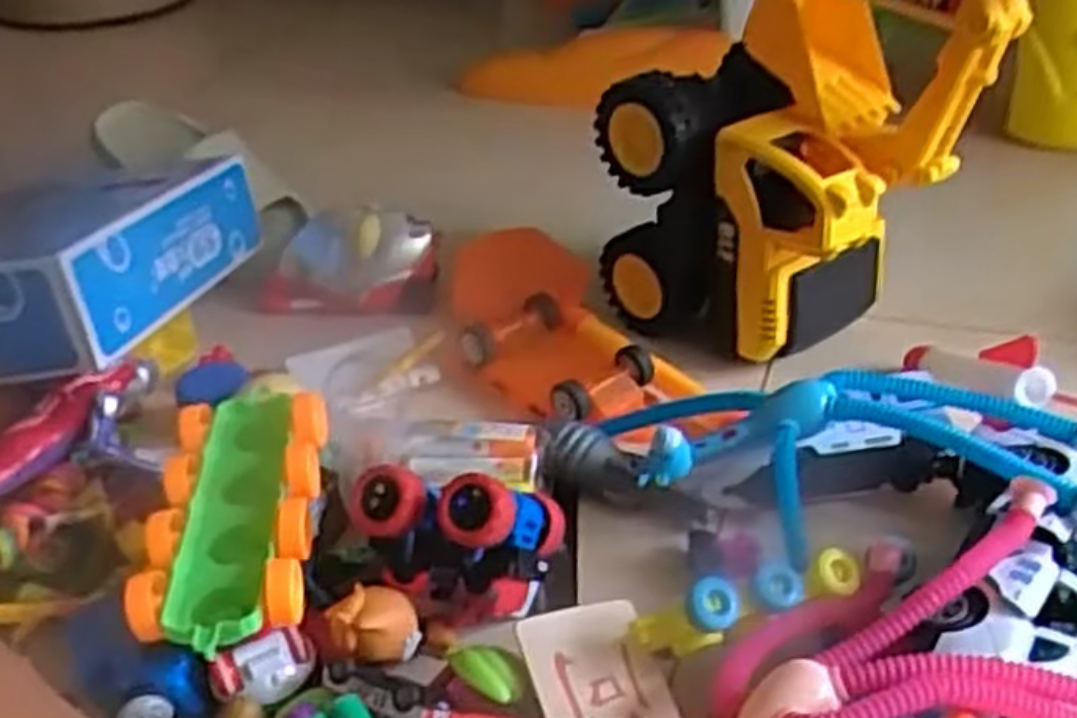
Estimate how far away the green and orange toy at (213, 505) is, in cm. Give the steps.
Edge pixels: (245, 389), (208, 658)
True size ≈ 14.9 cm
Size in the image = √((245 − 208)² + (658 − 389)²) = 272 px
Focal length ≈ 1150 px
Distance = focal length × true size ÷ size in the image = 1150 × 14.9 ÷ 272 = 63.0 cm
